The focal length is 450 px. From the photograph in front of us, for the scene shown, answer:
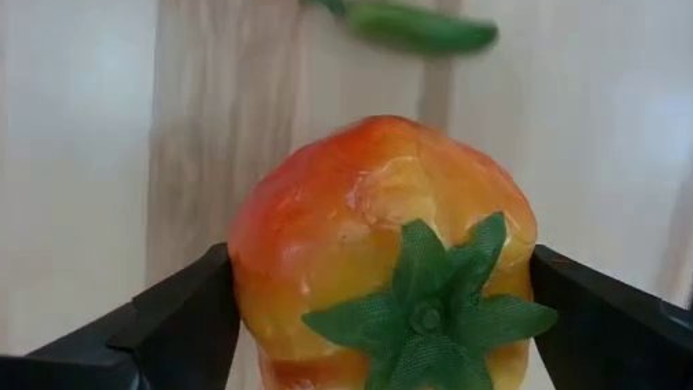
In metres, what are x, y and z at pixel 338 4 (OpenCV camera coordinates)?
(-0.003, -0.063, 0.145)

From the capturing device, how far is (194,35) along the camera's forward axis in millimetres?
142

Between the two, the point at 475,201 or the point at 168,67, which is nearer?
the point at 475,201

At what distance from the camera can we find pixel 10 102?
137 millimetres

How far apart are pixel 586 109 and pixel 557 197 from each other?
3.6 centimetres

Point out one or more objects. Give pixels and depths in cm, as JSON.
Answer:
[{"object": "orange-red pepper", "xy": [378, 256], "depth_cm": 8.3}]

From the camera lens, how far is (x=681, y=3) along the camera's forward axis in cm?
16.9

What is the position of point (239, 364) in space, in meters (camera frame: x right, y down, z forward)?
(-0.041, 0.065, 0.170)

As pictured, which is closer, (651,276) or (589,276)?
(589,276)

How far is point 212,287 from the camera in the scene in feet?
0.274

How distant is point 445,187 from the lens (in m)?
0.089

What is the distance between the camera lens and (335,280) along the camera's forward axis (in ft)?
0.273

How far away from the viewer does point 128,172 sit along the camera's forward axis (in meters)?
0.148

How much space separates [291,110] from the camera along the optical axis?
15.3cm

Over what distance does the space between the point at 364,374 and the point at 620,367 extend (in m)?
0.044

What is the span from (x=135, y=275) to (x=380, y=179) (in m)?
0.111

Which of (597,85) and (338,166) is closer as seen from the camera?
(338,166)

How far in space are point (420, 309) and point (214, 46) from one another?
0.108 m
